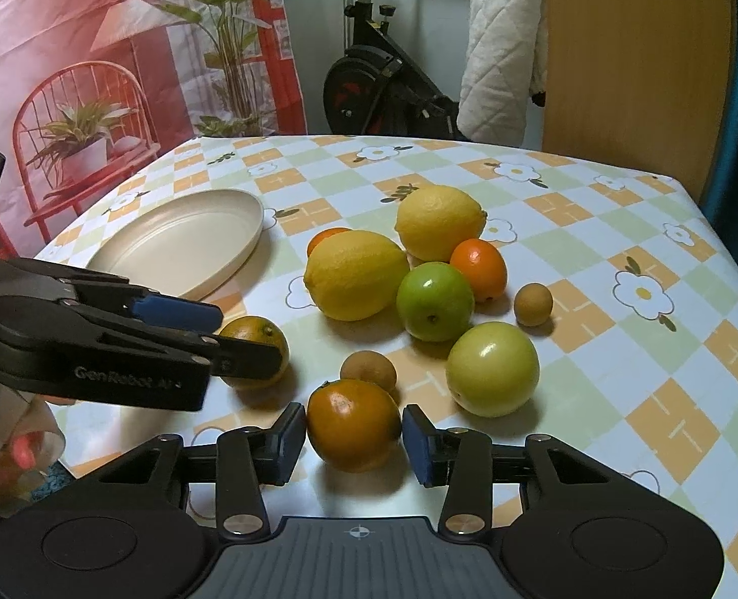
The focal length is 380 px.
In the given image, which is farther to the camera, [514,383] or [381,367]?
[381,367]

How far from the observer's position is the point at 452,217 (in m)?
0.251

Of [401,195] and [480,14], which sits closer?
[401,195]

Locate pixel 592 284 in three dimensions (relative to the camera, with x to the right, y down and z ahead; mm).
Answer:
(171, -14, 253)

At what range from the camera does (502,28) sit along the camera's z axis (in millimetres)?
595

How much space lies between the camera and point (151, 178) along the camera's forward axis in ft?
1.784

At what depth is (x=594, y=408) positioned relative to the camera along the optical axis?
0.591ft

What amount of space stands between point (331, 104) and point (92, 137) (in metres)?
0.958

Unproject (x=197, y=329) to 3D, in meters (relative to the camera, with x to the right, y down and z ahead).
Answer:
(-0.105, 0.017, 0.216)

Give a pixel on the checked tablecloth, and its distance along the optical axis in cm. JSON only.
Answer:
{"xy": [625, 256], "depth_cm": 27.5}

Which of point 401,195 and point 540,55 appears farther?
point 540,55

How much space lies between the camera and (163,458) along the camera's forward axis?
7.2cm

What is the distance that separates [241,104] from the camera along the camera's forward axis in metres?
1.033

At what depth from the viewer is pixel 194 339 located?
0.141 m

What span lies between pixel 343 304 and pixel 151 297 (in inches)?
4.44

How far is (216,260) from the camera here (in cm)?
31.4

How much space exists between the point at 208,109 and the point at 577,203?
1057mm

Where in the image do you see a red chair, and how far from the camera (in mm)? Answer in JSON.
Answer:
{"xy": [84, 140], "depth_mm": 748}

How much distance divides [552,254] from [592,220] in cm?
8.7
